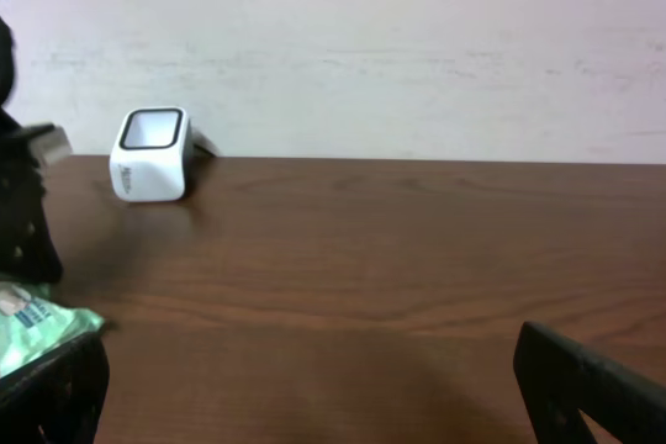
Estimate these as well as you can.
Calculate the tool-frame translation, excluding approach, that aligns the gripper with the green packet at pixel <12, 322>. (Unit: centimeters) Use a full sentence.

To line the gripper up with the green packet at pixel <12, 322> in its own frame, it should move 21.8 cm left and 12.1 cm down.

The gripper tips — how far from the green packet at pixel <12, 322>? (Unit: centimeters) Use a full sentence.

The separation between the fingertips and the green packet at pixel <12, 322> measures 29.9 cm.

